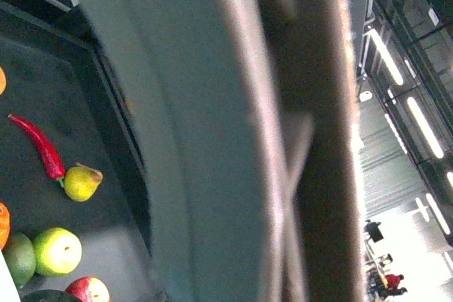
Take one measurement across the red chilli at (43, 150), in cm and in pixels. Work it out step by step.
Real size ≈ 13.8 cm
Edge pixels: (21, 118), (63, 179)
Apparent size = √((63 − 21)² + (179 − 118)²) = 74 px
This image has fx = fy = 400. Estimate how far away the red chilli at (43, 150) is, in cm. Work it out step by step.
Depth = focal length × real size ÷ apparent size = 400 × 13.8 ÷ 74 = 74.6 cm
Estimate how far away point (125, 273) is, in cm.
84.1
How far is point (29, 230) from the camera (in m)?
0.677
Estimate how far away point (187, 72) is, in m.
0.066
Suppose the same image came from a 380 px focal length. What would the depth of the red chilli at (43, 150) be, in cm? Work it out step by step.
Depth = focal length × real size ÷ apparent size = 380 × 13.8 ÷ 74 = 70.9 cm
